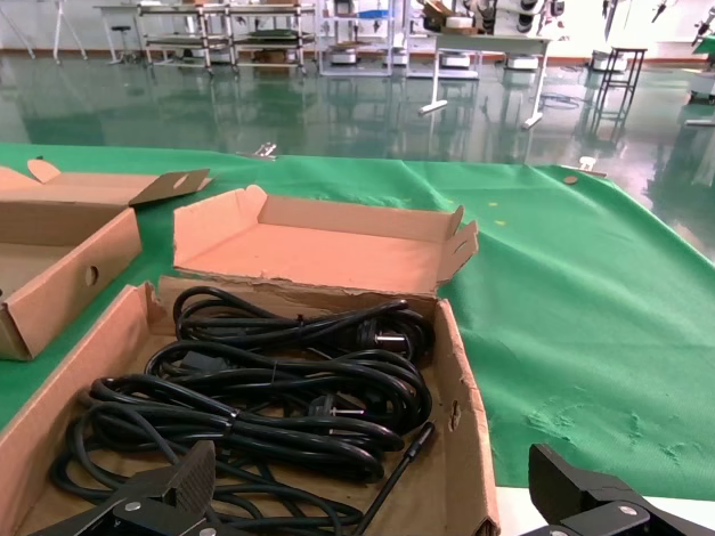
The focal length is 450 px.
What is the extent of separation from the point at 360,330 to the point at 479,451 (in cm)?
12.3

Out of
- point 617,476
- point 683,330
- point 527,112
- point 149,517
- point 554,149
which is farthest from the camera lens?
point 527,112

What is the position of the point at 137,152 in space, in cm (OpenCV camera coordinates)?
(-38.7, -20.4, 78.2)

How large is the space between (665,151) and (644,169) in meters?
0.373

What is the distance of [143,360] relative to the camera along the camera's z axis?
0.332 meters

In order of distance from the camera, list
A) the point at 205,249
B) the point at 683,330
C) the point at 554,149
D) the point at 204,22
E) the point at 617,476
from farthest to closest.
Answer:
the point at 204,22 > the point at 554,149 > the point at 205,249 > the point at 683,330 > the point at 617,476

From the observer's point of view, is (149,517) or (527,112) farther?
(527,112)

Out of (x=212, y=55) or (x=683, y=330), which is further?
(x=212, y=55)

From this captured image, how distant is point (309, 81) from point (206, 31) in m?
1.180

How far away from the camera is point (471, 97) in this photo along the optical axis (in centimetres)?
339.1

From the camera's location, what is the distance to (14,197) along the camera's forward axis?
1.659 ft

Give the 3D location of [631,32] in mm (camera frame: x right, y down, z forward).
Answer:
(2045, -1760, 3309)

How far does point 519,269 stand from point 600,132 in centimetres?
285.4

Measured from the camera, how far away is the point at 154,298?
1.182ft

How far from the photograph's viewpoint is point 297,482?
0.821 ft

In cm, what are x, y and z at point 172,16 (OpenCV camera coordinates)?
(-176.1, -239.8, 423.1)

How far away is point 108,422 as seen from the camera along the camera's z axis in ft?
0.820

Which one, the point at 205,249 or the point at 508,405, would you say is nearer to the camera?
the point at 508,405

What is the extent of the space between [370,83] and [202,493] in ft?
13.064

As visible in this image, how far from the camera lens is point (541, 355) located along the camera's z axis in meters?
0.341

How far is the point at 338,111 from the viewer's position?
3.205 m

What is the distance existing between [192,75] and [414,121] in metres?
2.375

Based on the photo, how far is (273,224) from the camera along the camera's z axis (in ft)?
1.762
